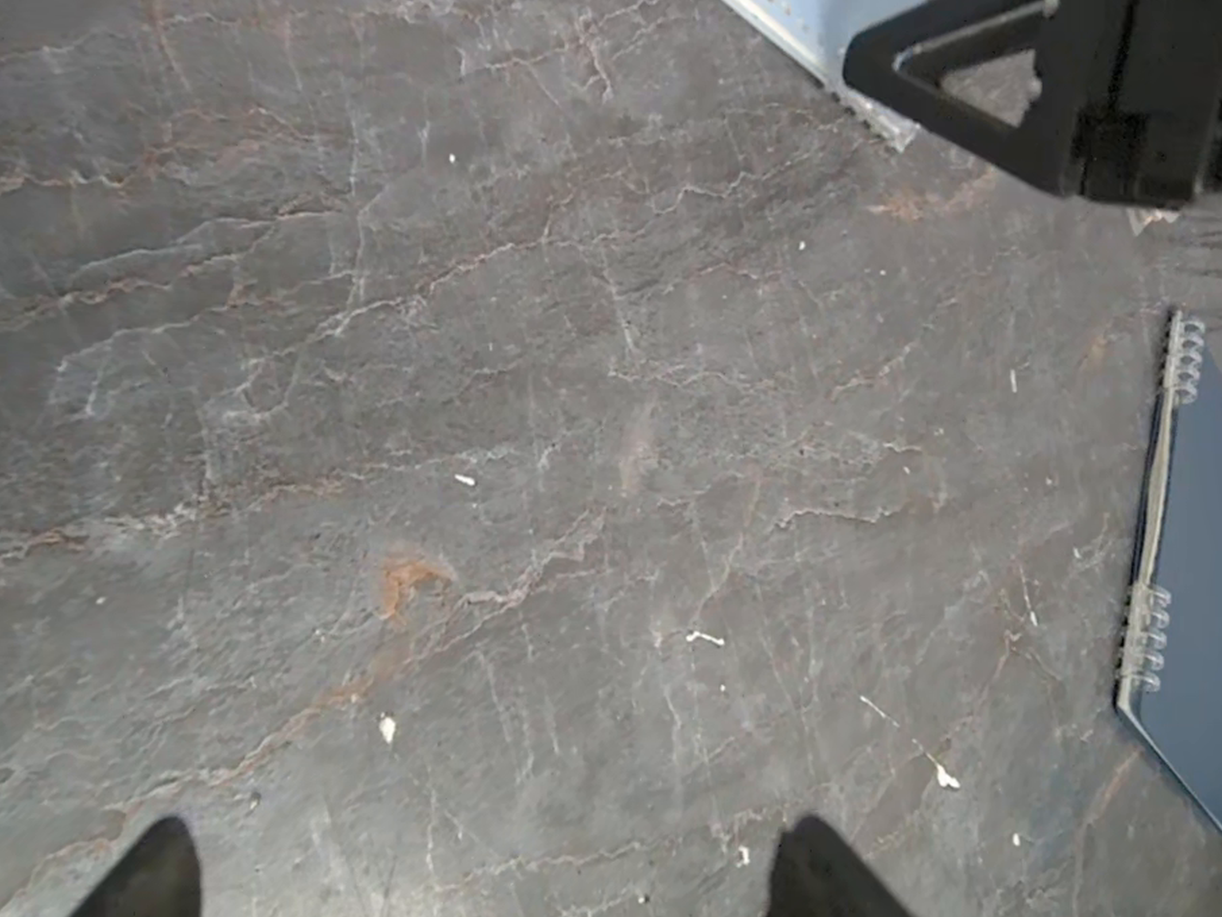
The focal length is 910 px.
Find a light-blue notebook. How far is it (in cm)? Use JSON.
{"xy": [1191, 675], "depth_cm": 44.0}
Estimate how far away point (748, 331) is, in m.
0.277
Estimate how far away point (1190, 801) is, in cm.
43.8
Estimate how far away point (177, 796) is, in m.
0.167
